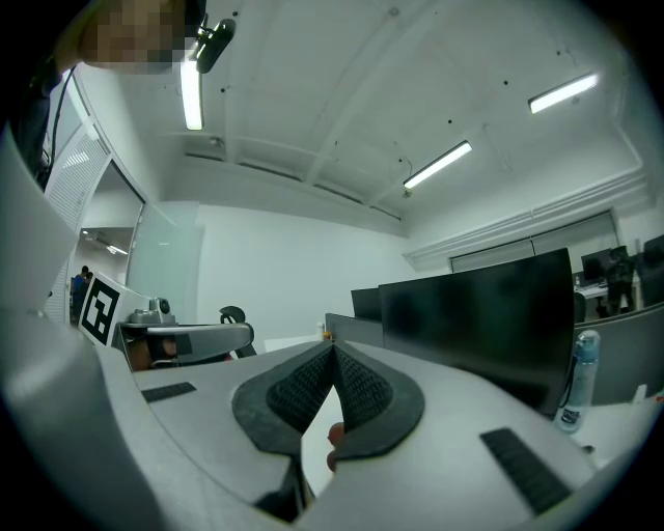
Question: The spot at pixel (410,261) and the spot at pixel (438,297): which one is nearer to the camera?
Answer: The spot at pixel (438,297).

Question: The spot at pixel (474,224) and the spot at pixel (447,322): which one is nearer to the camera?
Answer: The spot at pixel (447,322).

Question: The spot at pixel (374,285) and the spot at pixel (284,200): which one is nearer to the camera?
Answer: The spot at pixel (284,200).

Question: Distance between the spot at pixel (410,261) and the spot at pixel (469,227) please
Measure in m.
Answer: About 1.63 meters.

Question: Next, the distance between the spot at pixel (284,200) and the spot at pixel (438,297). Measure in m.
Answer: About 2.72 meters.

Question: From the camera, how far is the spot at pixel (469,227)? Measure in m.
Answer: About 2.41 meters.

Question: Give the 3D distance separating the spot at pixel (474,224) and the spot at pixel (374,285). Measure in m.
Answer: About 2.29 meters.

